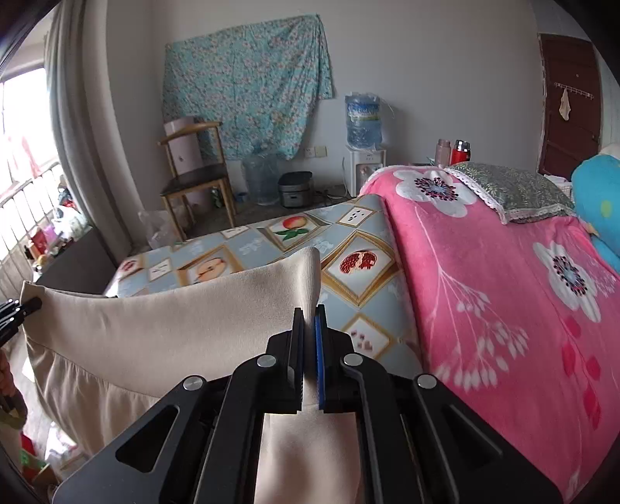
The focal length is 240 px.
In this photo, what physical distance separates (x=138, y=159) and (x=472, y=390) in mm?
1946

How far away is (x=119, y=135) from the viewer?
1050mm

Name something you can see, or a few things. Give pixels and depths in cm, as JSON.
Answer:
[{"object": "fruit-print tablecloth", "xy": [360, 268], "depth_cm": 38.2}]

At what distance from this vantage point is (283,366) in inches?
3.09

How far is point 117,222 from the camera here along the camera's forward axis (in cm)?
135.5

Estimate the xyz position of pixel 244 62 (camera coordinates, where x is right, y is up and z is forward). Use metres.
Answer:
(-0.462, 1.438, 1.286)

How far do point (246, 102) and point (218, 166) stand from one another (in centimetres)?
61.5

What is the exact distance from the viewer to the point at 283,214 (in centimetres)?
164.6

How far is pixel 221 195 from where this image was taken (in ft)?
5.93

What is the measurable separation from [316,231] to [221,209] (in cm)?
152.5

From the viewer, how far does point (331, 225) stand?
0.53 m

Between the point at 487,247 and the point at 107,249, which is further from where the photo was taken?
the point at 107,249

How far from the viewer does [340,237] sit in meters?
0.47

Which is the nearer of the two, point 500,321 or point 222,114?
point 500,321

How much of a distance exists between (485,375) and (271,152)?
5.966 ft

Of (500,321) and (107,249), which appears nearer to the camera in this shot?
(500,321)

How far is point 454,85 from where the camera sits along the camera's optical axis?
1.30 meters

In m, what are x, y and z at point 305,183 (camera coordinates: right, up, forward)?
(-0.008, 0.489, 1.552)
